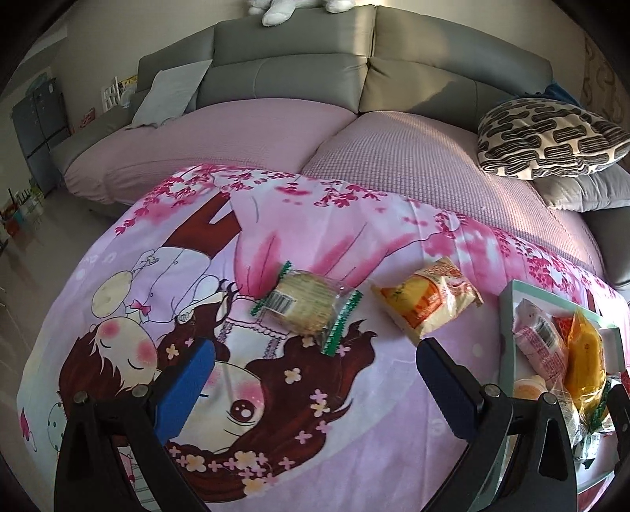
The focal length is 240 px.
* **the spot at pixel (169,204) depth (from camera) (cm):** 30
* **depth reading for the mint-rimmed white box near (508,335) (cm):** 16
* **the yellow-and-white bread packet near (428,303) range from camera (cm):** 17
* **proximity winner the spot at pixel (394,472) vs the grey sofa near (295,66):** spot at pixel (394,472)
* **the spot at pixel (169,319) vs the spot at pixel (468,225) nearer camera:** spot at pixel (169,319)
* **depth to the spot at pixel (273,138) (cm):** 48
